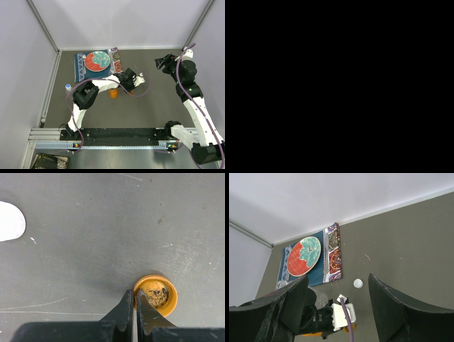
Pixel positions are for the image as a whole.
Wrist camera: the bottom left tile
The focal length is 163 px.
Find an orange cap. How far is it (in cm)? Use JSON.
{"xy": [157, 294], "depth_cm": 15.3}
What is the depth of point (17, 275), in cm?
15.4
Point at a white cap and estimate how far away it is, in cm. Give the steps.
Location: (9, 221)
Edge pixels: (12, 204), (12, 239)
Apparent size = 239 - 204 = 35 px
Actual size ~ 2.8 cm
Depth = focal length * actual size / apparent size = 163 * 2.8 / 35 = 13.0 cm
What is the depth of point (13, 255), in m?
0.15
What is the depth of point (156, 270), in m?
0.15
